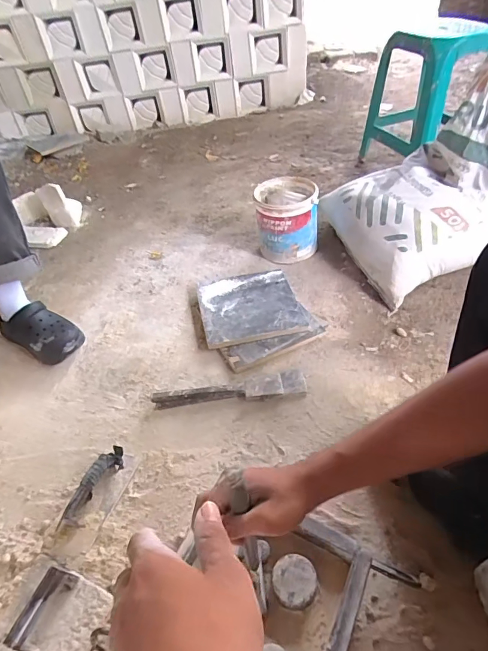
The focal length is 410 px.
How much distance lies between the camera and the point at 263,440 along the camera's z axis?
2.705 feet

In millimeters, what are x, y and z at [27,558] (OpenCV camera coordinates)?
(-344, 372, 682)

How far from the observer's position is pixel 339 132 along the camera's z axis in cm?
181.7

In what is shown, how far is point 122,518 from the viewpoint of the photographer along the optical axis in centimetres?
73.6

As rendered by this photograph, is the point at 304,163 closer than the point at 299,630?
No

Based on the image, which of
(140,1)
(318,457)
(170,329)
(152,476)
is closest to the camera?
(318,457)

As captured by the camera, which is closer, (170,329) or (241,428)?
(241,428)

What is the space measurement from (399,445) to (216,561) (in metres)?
0.235

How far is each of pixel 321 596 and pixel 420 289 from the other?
773mm

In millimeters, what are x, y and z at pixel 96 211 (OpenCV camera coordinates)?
(-532, -409, 1483)

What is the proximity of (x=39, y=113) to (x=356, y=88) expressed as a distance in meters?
1.601

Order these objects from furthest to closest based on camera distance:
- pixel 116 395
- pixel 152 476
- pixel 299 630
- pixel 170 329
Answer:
pixel 170 329 → pixel 116 395 → pixel 152 476 → pixel 299 630

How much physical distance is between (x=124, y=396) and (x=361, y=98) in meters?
1.922

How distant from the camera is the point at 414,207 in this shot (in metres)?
1.018

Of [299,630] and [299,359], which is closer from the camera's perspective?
[299,630]

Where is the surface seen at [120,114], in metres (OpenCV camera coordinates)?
(-0.601, -1.030, 1.989)

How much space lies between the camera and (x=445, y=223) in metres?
0.997

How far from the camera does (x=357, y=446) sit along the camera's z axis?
40.9 centimetres

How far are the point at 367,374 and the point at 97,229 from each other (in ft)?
3.256

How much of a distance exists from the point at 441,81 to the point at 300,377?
1.116 metres

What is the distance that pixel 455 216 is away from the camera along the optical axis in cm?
99.2

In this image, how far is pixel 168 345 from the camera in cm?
100.1

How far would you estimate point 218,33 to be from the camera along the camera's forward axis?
68.31 inches
